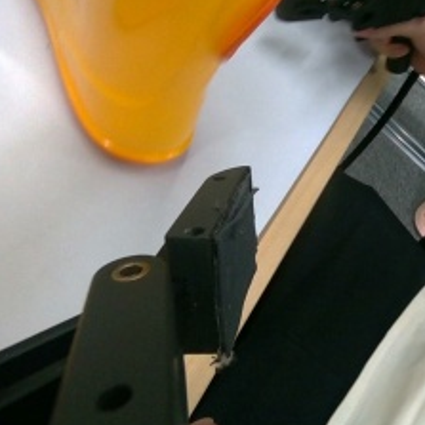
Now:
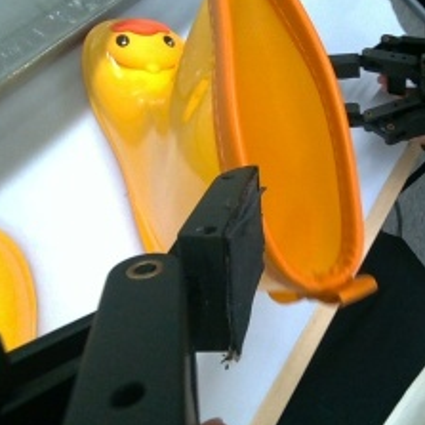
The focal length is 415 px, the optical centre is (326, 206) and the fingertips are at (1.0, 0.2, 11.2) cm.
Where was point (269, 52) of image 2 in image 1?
out of view
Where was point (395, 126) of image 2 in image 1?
[362, 4]
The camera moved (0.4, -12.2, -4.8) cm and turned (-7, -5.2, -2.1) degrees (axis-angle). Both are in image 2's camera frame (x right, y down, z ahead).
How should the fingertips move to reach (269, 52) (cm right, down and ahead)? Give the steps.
Same point in image 1: out of view, so can't triangulate
Depth by eye ≈ 17.7 cm
Right of the camera = (x − centre x) × depth ÷ focal length = (269 − 326) × 17.7 ÷ 415 = -2.4 cm
Down from the camera = (y − centre y) × depth ÷ focal length = (52 − 206) × 17.7 ÷ 415 = -6.6 cm
Offset = (right, down, depth) − fingertips = (-2.4, -6.6, 17.7) − (1.0, 0.2, 11.2) = (-3.4, -6.8, 6.5) cm
Between the fingers? no
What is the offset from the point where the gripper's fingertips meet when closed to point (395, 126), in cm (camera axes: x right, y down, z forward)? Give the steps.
Same point in image 1: (362, 4)
Lens distortion: small
With the camera's turn undone = (362, 4) rotated by (7, 5.2, 2.1) degrees = (413, -64)
Parallax in y = -64 − 126 = -190 px
Pixels from centre = -64 − 206 = -270 px
Depth = (focal length × move down − pixels from centre × move ahead) ÷ parallax = (415 × (-12.2) − (-270) × (-4.8)) ÷ (-190) = (-5063 − 1296) ÷ (-190) = -6359 ÷ (-190) = 33.5 cm
Right of the camera = (x − centre x) × depth ÷ focal length = (395 − 326) × 33.5 ÷ 415 = 5.6 cm
Down from the camera = (y − centre y) × depth ÷ focal length = (126 − 206) × 33.5 ÷ 415 = -6.5 cm
Offset = (right, down, depth) − fingertips = (5.6, -6.5, 33.5) − (1.0, 0.2, 11.2) = (4.6, -6.7, 22.3) cm
Between the fingers? no
